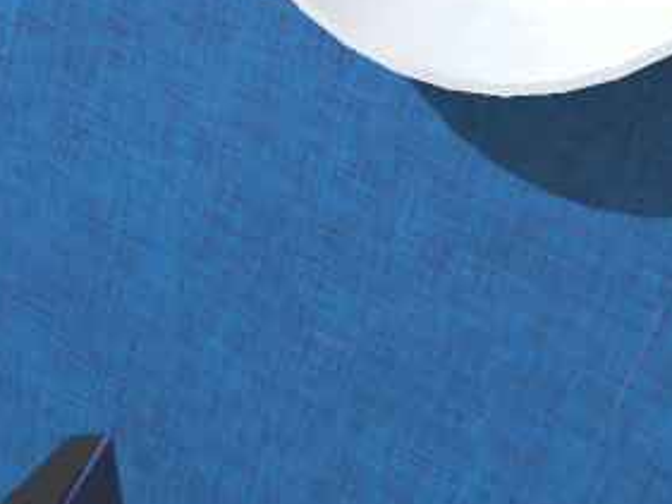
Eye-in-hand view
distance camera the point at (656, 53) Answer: 29.6 centimetres
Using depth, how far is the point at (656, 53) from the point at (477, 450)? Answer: 14.3 centimetres
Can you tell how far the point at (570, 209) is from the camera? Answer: 35.6 centimetres
